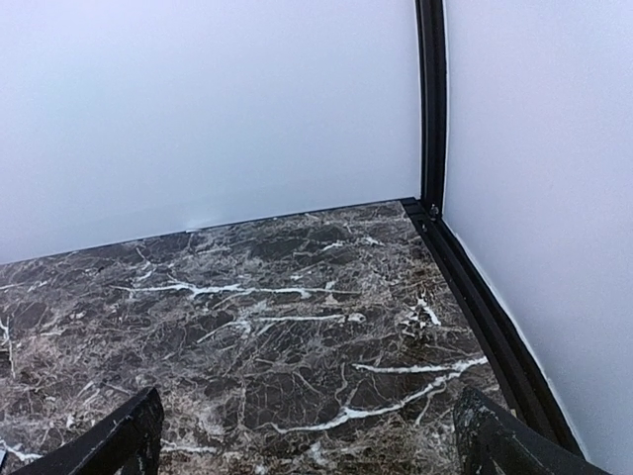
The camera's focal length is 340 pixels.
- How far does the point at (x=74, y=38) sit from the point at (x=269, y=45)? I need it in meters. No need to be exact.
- roughly 0.30 m
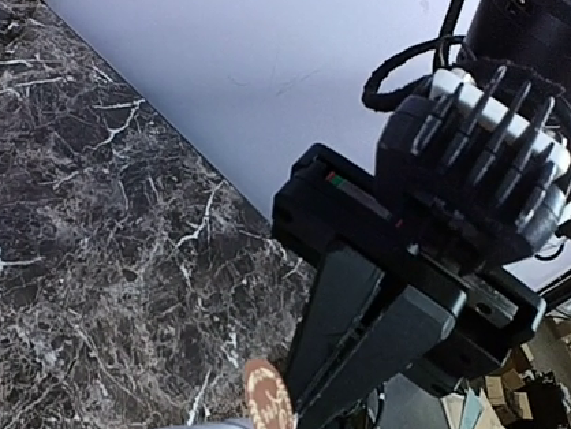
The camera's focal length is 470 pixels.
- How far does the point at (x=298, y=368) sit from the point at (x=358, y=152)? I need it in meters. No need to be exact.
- roughly 0.61 m
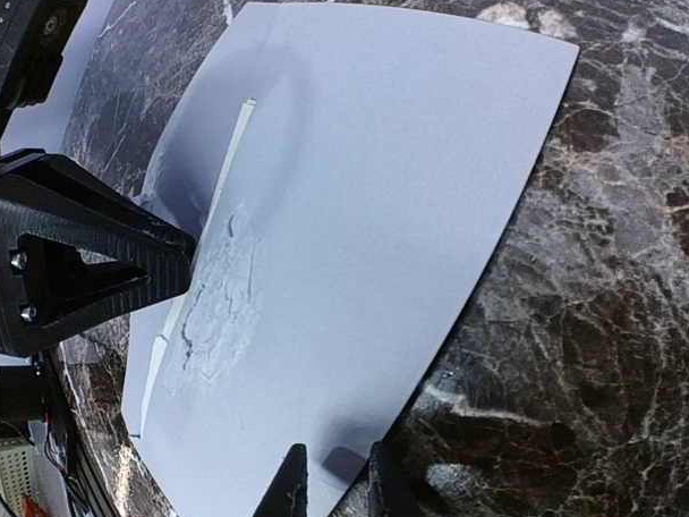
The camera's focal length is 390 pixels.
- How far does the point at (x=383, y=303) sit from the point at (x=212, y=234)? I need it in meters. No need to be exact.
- roughly 0.08 m
